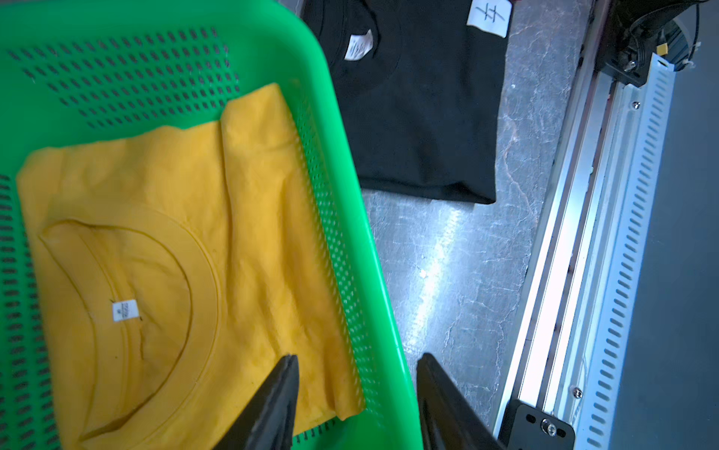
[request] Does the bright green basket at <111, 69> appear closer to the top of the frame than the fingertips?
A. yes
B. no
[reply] A. yes
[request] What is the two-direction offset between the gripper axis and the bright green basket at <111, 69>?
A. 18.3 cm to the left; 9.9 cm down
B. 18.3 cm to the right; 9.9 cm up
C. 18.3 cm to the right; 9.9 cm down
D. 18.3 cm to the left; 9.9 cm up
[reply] D. 18.3 cm to the left; 9.9 cm up
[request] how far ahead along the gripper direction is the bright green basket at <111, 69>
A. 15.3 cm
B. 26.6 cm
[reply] A. 15.3 cm
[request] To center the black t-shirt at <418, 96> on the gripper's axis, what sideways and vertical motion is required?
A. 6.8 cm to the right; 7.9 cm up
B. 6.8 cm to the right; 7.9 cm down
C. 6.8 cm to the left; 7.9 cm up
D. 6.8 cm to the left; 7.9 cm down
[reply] A. 6.8 cm to the right; 7.9 cm up
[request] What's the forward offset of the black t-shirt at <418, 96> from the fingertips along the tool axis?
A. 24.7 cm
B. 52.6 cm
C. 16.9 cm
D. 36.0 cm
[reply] A. 24.7 cm
